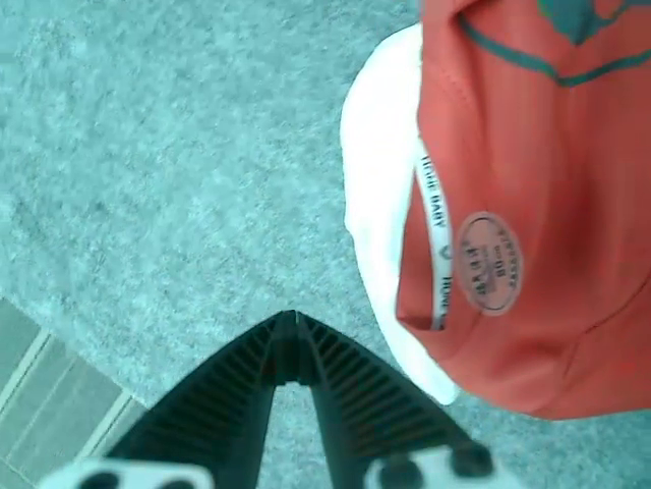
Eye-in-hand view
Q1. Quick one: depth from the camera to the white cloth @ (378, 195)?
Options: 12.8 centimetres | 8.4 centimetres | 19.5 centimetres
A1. 19.5 centimetres

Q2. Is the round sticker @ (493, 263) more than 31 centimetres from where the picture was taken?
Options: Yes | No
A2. No

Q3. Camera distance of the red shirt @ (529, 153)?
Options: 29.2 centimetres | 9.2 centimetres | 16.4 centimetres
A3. 16.4 centimetres

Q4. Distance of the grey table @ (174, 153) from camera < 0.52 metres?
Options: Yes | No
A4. Yes

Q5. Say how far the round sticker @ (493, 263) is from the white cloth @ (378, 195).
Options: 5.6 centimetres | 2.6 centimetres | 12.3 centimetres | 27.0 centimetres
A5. 5.6 centimetres

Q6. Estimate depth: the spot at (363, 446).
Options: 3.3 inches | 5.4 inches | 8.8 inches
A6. 3.3 inches

